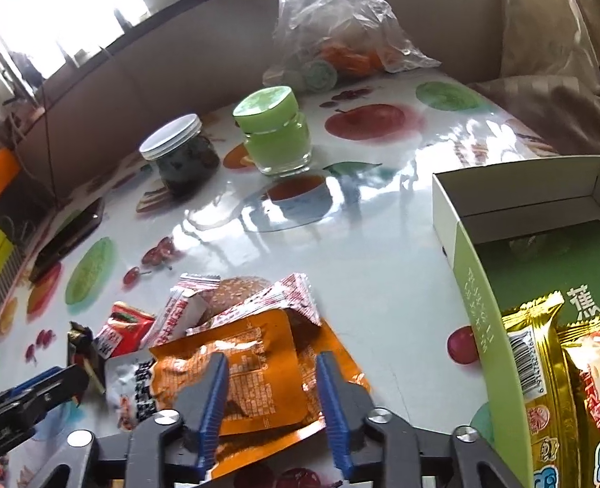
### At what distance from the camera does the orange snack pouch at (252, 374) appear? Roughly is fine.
12cm

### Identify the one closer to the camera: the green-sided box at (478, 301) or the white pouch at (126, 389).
the green-sided box

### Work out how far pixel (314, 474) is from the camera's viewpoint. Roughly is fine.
10cm

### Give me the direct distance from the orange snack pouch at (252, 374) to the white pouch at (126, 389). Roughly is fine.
8cm

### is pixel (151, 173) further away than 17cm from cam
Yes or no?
yes

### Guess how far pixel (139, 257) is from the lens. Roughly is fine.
24cm

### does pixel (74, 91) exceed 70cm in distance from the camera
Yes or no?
no

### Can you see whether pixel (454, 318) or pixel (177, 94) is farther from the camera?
pixel (177, 94)

